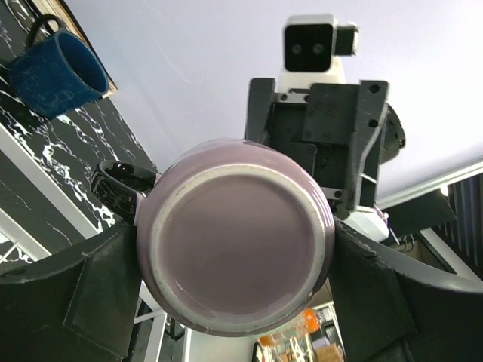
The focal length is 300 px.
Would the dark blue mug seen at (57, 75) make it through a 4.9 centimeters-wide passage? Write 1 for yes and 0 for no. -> 0
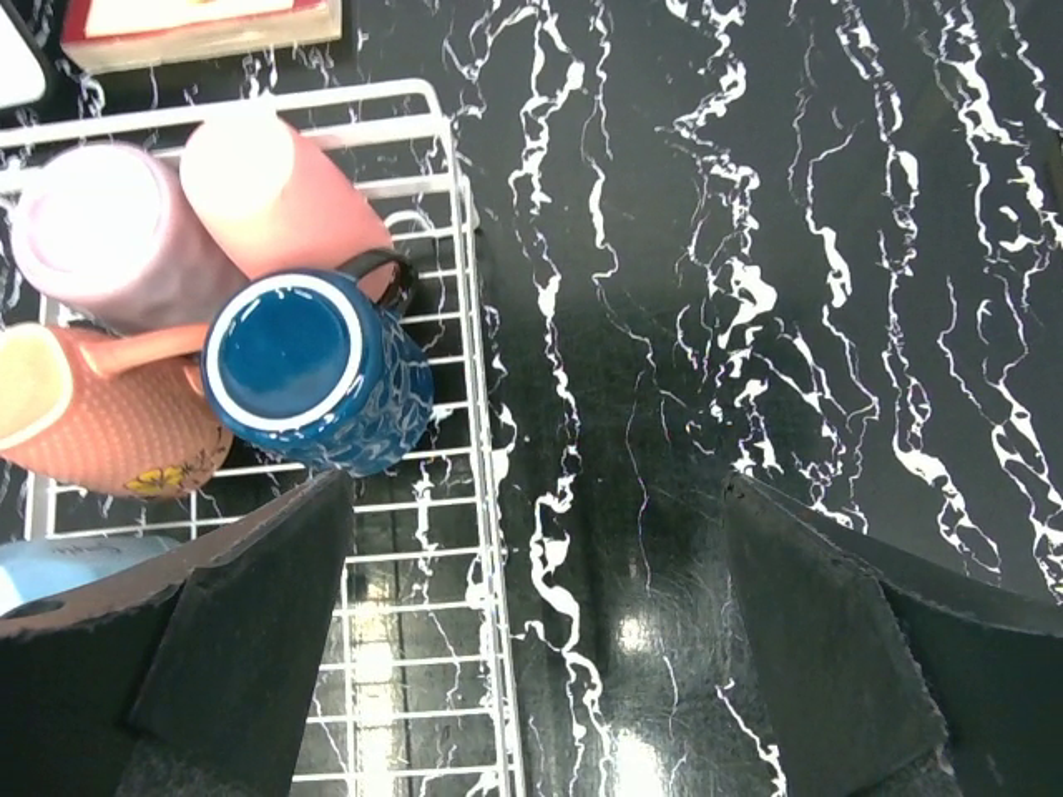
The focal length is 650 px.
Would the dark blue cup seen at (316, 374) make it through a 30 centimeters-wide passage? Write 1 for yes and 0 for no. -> 1
